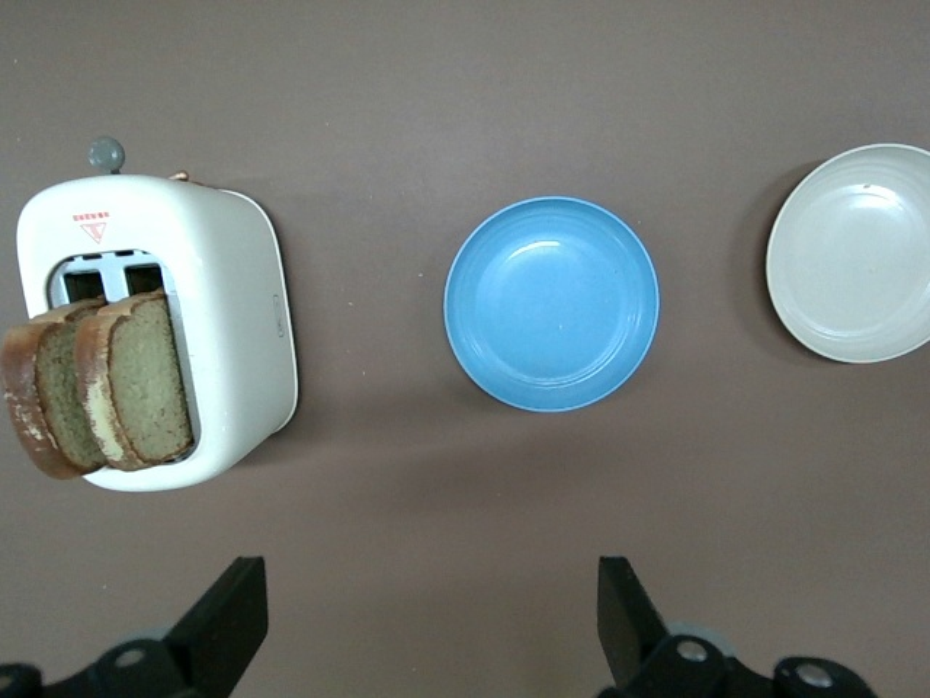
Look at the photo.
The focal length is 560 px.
To move the toaster farther from the frame's centre, would a right or left pan of the camera help?
Answer:
right
Would a gripper entering from the left border of the photo reach the toaster sooner than one entering from the right border?
Answer:
yes
